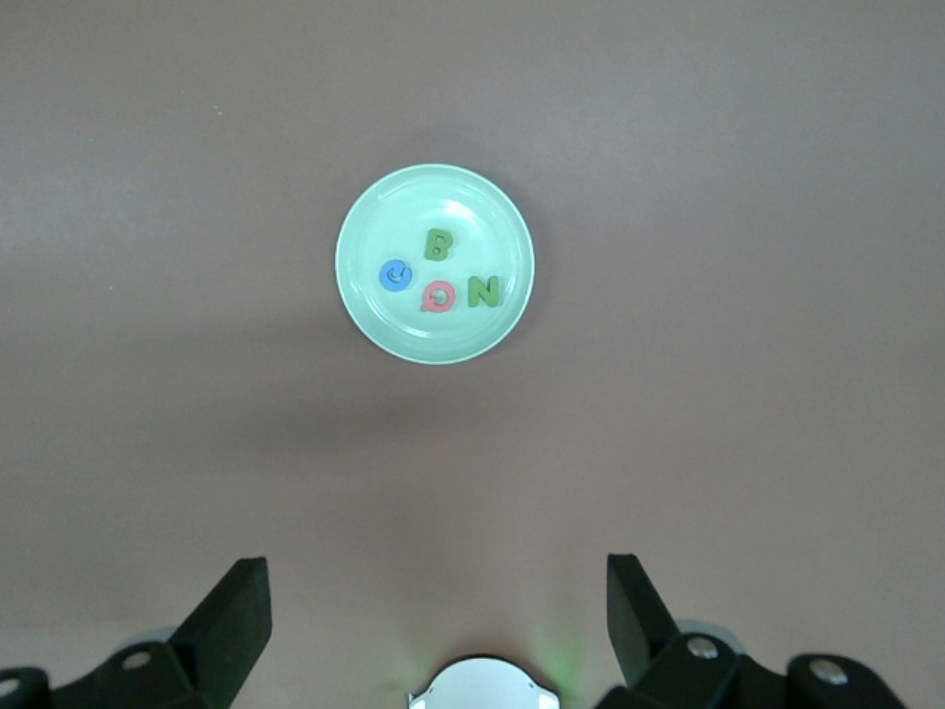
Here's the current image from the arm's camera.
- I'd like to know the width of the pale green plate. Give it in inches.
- Roughly 7.8 in.
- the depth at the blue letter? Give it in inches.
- Close to 23.2 in.
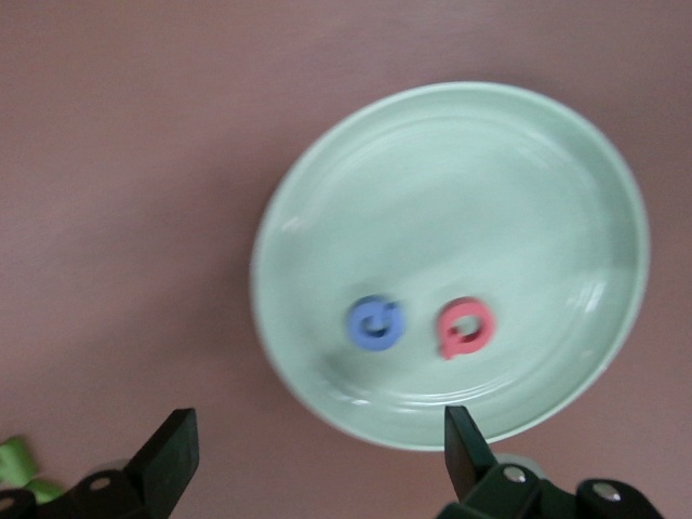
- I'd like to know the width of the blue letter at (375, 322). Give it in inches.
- Roughly 1.2 in.
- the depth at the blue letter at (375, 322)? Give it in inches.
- Close to 9.2 in.
